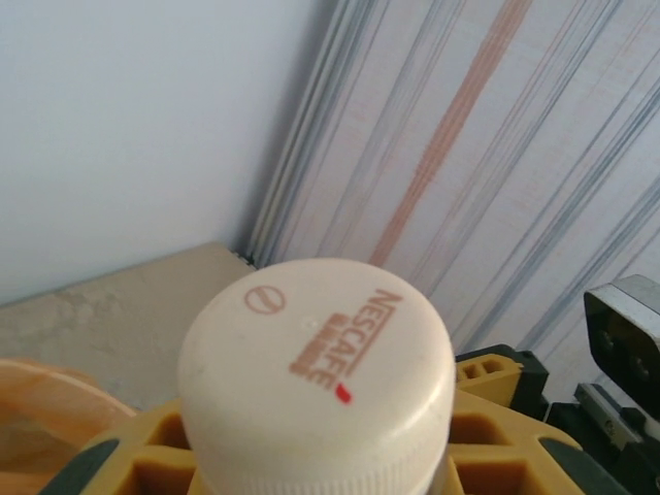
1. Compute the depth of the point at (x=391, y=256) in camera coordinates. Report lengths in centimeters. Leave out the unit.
76.8
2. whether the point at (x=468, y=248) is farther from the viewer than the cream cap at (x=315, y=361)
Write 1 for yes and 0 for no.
1
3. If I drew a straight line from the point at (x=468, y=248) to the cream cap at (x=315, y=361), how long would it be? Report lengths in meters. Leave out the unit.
0.689
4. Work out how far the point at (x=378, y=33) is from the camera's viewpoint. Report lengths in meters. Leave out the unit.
0.689
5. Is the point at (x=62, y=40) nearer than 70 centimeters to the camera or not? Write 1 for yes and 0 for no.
1
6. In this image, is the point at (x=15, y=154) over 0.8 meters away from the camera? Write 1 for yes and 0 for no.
0
